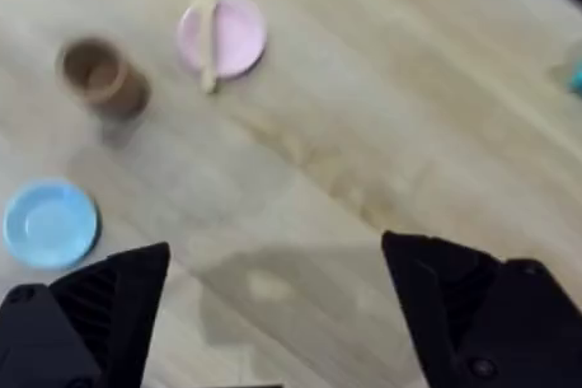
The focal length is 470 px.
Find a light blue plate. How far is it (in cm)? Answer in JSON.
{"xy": [51, 215], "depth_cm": 41.1}
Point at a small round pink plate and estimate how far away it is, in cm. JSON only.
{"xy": [239, 32], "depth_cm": 43.7}
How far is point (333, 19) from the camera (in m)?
0.450
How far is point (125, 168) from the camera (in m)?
0.422
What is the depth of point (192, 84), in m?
0.435
